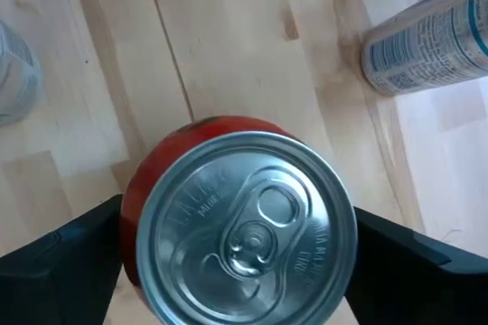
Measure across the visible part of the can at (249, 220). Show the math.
Physical size ≈ 6.4 cm
Edge pixels: (121, 220), (354, 220)
Apparent size = 354 − 121 = 233 px
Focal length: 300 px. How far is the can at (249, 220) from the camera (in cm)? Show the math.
Distance from the camera = focal length × physical size / apparent size = 300 × 6.4 / 233 = 8.2 cm
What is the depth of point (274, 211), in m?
0.076
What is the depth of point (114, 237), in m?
0.088
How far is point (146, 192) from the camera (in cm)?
7.4
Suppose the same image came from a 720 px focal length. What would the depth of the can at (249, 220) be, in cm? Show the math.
Distance from the camera = focal length × physical size / apparent size = 720 × 6.4 / 233 = 19.8 cm
